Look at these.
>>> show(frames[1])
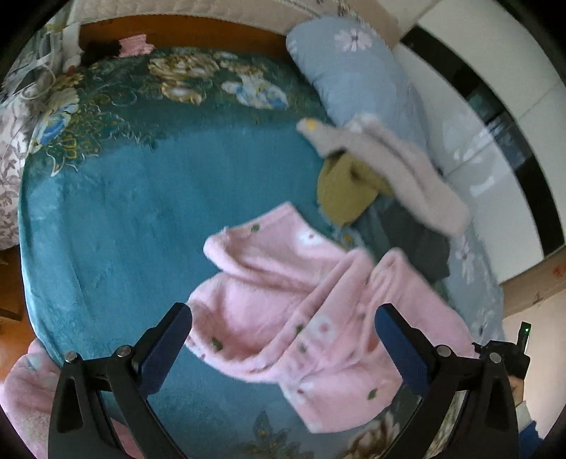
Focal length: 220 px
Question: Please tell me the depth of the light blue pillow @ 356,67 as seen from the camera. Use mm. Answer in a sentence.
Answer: In camera coordinates, the light blue pillow @ 356,67 has a depth of 530 millimeters.

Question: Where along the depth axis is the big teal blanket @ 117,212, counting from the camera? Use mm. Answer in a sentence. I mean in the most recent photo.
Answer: The image puts the big teal blanket @ 117,212 at a depth of 209 millimeters.

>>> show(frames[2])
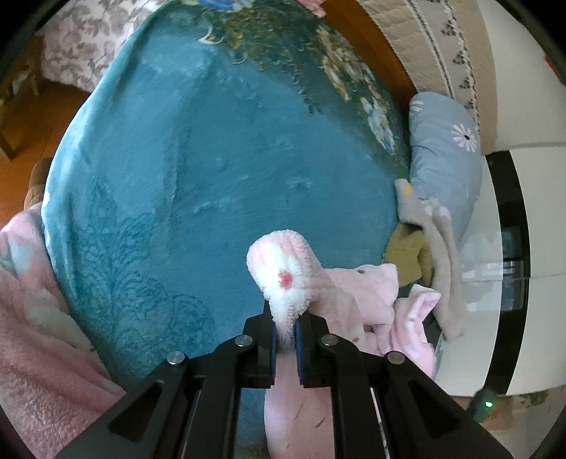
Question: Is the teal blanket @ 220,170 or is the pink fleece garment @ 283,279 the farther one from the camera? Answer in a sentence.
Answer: Comparing the pink fleece garment @ 283,279 and the teal blanket @ 220,170, the more distant object is the teal blanket.

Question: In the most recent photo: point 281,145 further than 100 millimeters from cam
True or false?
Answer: True

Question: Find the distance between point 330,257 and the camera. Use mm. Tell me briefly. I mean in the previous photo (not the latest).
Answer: Point 330,257 lies at roughly 284 millimeters from the camera.

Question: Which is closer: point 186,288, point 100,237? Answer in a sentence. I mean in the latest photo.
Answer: For point 186,288 versus point 100,237, closer to the camera is point 100,237.

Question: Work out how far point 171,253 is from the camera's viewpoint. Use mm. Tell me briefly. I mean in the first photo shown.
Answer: The depth at point 171,253 is 226 millimeters.

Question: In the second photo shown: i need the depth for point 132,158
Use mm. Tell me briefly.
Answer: Measured from the camera, point 132,158 is 115 millimeters away.

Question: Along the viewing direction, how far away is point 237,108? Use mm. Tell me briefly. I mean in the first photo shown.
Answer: The distance between the lens and point 237,108 is 409 millimeters.

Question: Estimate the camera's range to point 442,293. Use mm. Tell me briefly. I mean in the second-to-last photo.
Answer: Point 442,293 has a depth from the camera of 480 millimeters.

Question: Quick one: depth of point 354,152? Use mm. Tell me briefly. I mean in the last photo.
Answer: Point 354,152 lies at roughly 343 millimeters from the camera.

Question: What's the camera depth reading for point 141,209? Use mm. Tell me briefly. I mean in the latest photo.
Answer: The camera sees point 141,209 at a depth of 121 millimeters.

